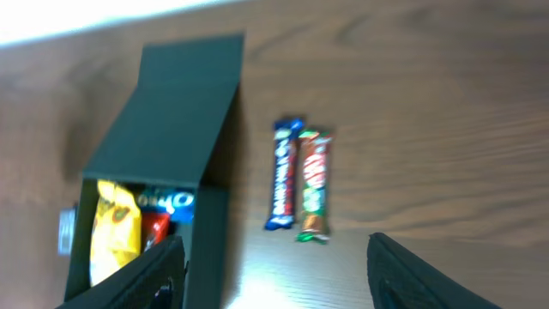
closer to viewer the spot at pixel <256, 98> vs the spot at pixel <69, 31>:
the spot at pixel <256, 98>
the spot at pixel <303, 17> depth (from camera):
15.9 inches
the spot at pixel <161, 223> depth from viewpoint:
15.5 inches
d(the spot at pixel <504, 239>, the spot at pixel <256, 98>):
13.4 inches
camera range to the spot at pixel <371, 54>:
14.4 inches
estimated depth of the spot at pixel <202, 233>:
13.6 inches
line length the spot at pixel <371, 54> to the spot at pixel <202, 233>:
12.5 inches
